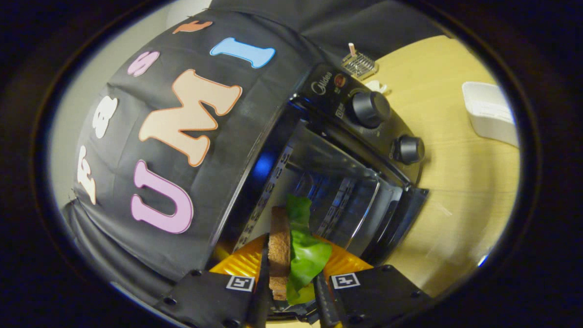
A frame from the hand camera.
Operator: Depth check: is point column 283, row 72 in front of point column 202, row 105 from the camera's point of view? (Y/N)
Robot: N.
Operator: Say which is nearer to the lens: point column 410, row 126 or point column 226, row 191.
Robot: Point column 410, row 126.
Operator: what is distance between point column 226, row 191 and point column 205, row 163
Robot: 13.6 centimetres.
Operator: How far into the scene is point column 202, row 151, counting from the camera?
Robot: 48.4 centimetres.
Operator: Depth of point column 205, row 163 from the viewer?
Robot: 49.1 centimetres.
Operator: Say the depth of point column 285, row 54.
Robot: 54.8 centimetres.
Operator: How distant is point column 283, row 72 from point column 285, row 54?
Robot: 12.7 centimetres.
